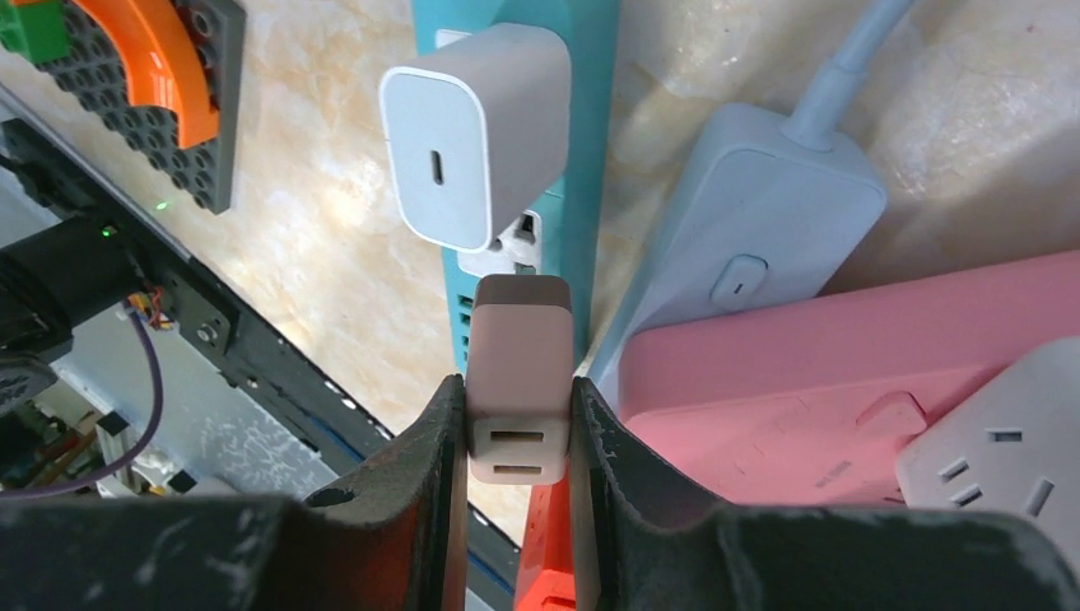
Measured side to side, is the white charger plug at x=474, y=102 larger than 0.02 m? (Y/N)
Y
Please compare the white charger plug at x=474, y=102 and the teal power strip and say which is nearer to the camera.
the white charger plug
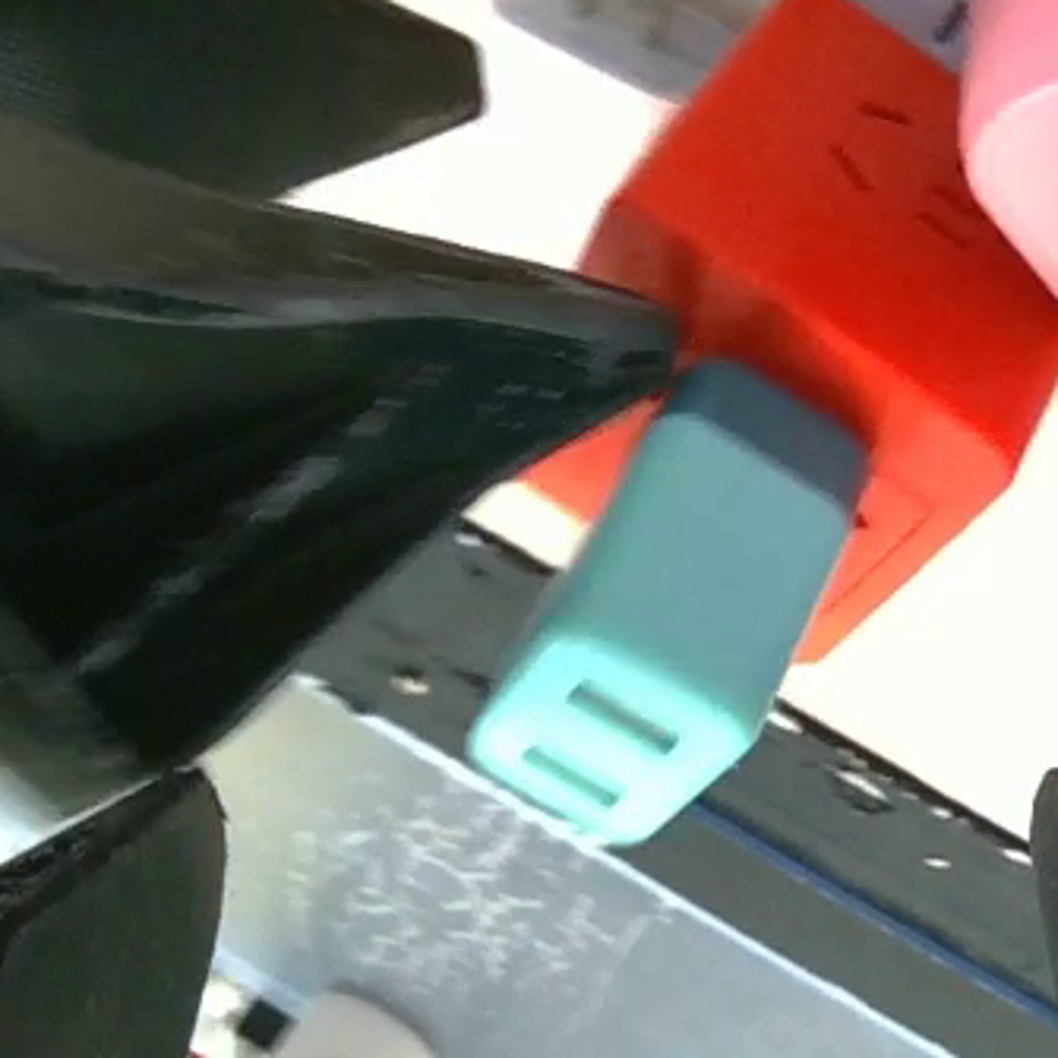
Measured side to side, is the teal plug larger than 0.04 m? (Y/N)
N
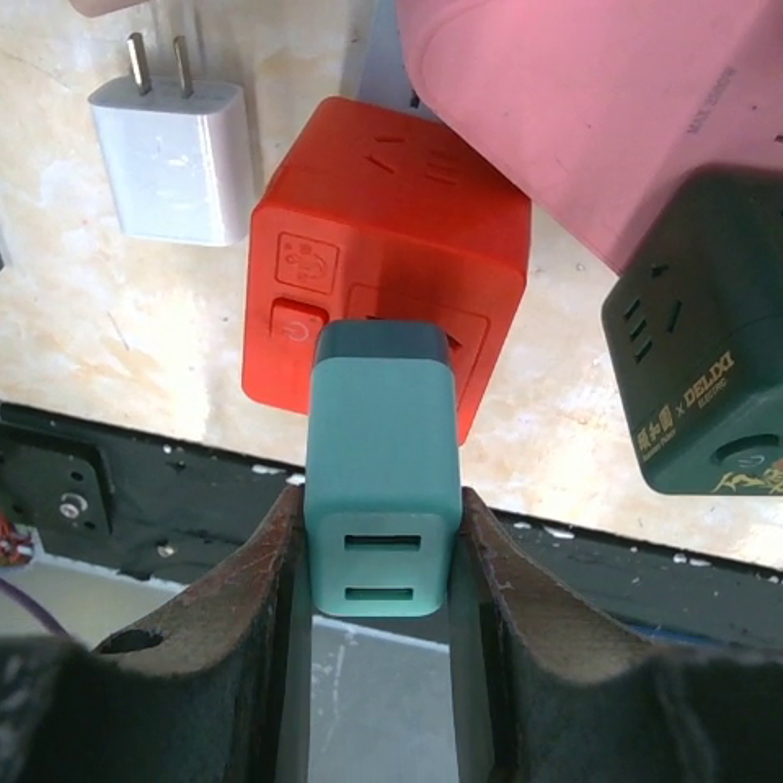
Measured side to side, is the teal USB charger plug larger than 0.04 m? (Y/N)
N
